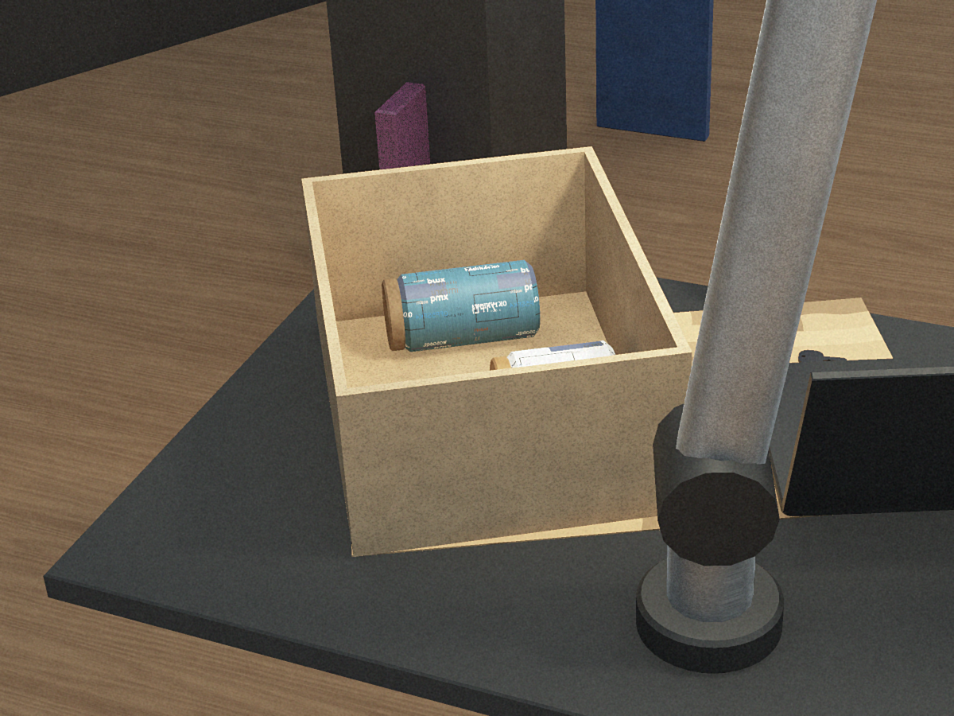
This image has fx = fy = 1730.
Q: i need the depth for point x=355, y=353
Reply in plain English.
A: The depth at point x=355, y=353 is 1.79 meters.
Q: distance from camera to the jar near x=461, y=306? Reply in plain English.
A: In camera coordinates, the jar near x=461, y=306 has a depth of 1.74 meters.
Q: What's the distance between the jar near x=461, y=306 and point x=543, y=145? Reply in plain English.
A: The segment joining the jar near x=461, y=306 and point x=543, y=145 has a length of 1.56 meters.
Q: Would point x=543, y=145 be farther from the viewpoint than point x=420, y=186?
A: Yep.
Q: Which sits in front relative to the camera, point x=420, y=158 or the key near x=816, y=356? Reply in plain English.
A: Between point x=420, y=158 and the key near x=816, y=356, the one closer to the camera is the key near x=816, y=356.
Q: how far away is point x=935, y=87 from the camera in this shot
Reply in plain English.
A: In this image, the depth of point x=935, y=87 is roughly 4.12 meters.
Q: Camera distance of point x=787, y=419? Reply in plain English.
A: The distance between the camera and point x=787, y=419 comes out to 1.64 meters.
